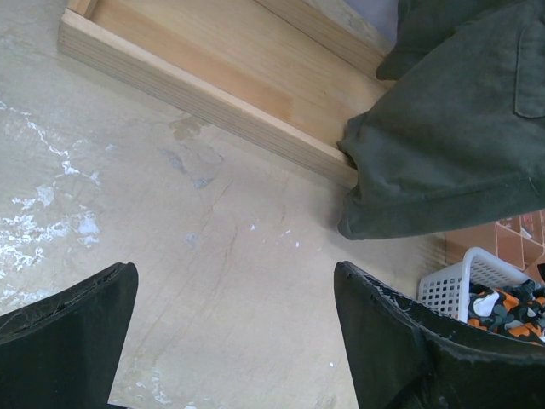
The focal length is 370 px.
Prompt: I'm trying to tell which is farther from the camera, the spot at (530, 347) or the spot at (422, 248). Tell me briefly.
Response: the spot at (422, 248)

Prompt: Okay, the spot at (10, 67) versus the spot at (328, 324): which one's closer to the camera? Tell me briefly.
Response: The spot at (10, 67), it seems.

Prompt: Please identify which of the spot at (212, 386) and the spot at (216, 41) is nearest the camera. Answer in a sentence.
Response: The spot at (212, 386) is closer.

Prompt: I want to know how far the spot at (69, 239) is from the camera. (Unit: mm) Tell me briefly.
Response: About 346 millimeters.

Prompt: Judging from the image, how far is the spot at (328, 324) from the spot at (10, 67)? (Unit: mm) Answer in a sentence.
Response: It comes to 473 millimeters.

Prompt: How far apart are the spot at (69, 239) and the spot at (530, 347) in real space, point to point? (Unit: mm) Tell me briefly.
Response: Estimated: 370 millimeters.

